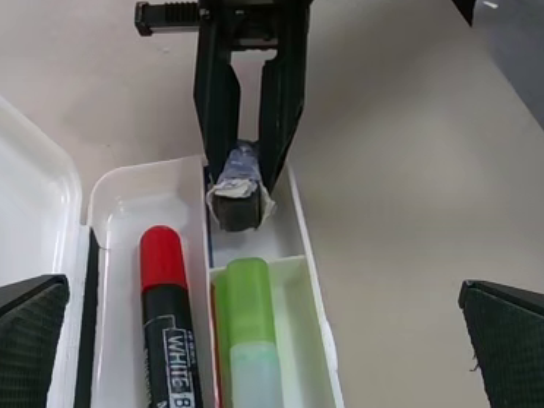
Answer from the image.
What depth does the camera see the surface at column 503, row 376 at (centimeters)?
9.0 cm
which is nearer, the surface at column 439, row 268 or the surface at column 328, row 129
The surface at column 439, row 268
Verify: the surface at column 258, row 8 has smaller depth from the camera than the surface at column 418, row 38.
Yes
I want to know how far the surface at column 328, row 129 is from the surface at column 503, row 376. Report lengths in centimeters.
19.0 cm
How far does the surface at column 2, row 294 sit from the surface at column 258, row 8 (centimeters)?
16.8 cm
Is the surface at column 69, row 31 more distant from the camera than 80 cm?
No
What distance separates the surface at column 2, row 294 from the camera (centimeters)?
8.2 cm
